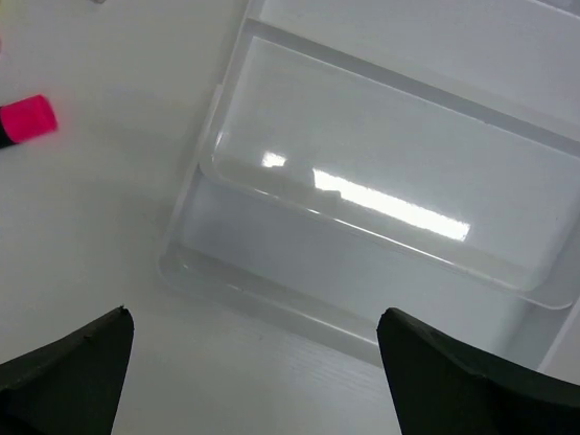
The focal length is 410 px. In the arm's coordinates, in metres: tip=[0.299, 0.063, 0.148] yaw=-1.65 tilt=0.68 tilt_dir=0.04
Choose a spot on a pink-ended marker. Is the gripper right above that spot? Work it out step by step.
Pink-ended marker: at (12, 124)
Spot straight below the gripper: (278, 246)
Gap right in the picture ≈ -0.192 m
Gap up in the picture ≈ 0.089 m
Picture right, in the arm's axes = (cos(yaw), sin(yaw)) = (cos(-1.65), sin(-1.65)) = (-0.079, -0.997)
Picture up, in the arm's axes = (-sin(yaw), cos(yaw)) = (0.997, -0.079)
Move = gap right · picture right + gap up · picture up = -0.192 · (-0.079, -0.997) + 0.089 · (0.997, -0.079) = (0.104, 0.184) m
Target = tip + move = (0.299, 0.063) + (0.104, 0.184) = (0.403, 0.247) m
Length of the move = √(0.104² + 0.184²) = 0.211 m
Lined up (within 0.02 m)? 0.211 ≥ 0.02, so no
